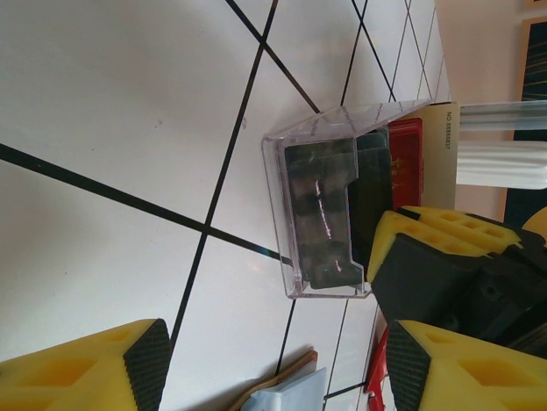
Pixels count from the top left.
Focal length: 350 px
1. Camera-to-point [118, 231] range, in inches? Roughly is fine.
Roughly 5 in
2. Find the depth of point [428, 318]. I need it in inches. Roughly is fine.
Roughly 6 in
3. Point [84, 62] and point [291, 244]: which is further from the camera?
Point [291, 244]
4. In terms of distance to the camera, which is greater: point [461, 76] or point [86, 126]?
Point [461, 76]
